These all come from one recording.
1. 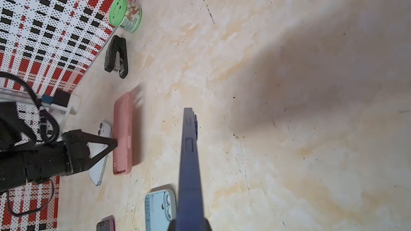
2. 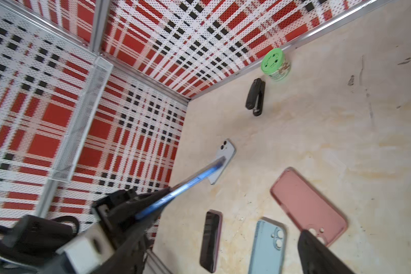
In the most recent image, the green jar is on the right.
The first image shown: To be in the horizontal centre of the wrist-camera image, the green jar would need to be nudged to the right.
